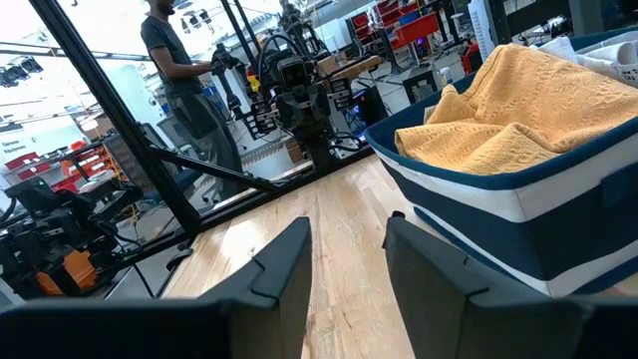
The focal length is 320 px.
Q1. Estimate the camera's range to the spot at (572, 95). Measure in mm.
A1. I'd estimate 316 mm.

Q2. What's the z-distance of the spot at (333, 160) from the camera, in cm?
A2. That's 77.0 cm.

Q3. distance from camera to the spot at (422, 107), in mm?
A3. It's 463 mm away.

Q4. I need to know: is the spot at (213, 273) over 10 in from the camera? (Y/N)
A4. Y

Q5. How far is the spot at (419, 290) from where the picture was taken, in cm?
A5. 7.9 cm.

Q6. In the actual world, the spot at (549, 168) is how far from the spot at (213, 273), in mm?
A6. approx 523 mm

